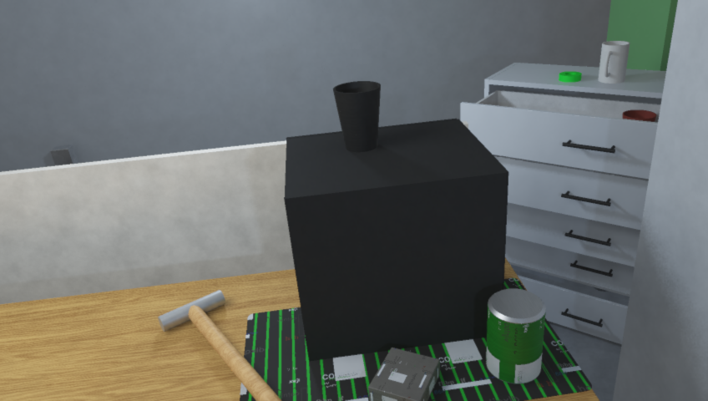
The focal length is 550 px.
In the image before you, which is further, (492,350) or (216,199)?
(216,199)

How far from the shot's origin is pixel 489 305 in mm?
730

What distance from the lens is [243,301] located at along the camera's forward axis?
973 mm

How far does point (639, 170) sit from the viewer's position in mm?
1404

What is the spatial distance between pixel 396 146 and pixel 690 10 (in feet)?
1.748

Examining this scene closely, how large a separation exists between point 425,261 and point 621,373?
768 millimetres

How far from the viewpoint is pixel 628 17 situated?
6.701ft

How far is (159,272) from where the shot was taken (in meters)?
1.309

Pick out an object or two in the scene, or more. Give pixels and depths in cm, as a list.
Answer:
- hammer (219, 342): 83.7 cm
- cup (359, 114): 79.8 cm
- can (515, 335): 70.4 cm

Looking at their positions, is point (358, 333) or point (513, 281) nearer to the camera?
point (358, 333)

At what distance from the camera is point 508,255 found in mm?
1997

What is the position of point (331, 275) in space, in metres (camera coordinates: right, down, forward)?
(-0.032, 0.103, 0.758)

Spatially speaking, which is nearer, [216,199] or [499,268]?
[499,268]

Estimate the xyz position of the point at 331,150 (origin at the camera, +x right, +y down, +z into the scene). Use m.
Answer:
(-0.036, -0.077, 0.848)

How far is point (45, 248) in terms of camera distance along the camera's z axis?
4.115ft

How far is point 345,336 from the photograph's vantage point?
0.805 metres

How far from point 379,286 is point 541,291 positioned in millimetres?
1310

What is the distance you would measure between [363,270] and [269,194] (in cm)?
54.2
